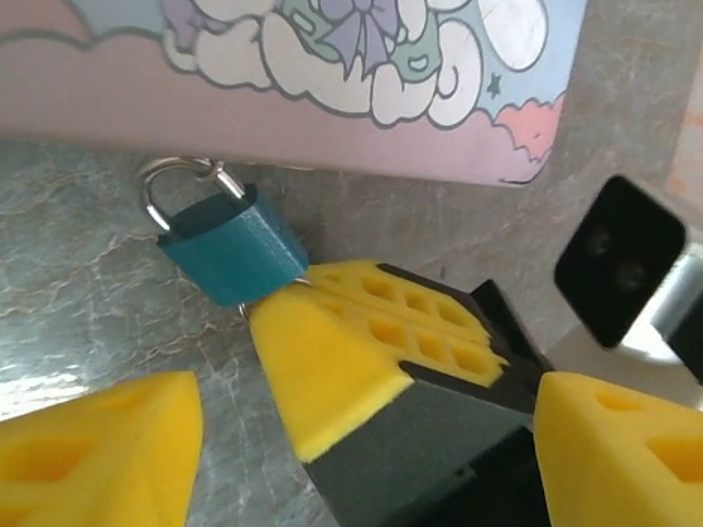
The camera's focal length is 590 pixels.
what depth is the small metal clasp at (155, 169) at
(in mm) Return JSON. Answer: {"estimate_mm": 155}
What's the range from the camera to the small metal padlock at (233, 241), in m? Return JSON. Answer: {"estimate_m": 0.125}
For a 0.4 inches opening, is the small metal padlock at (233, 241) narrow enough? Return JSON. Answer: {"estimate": false}
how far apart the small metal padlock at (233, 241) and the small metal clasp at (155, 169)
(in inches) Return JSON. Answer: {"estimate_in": 1.7}
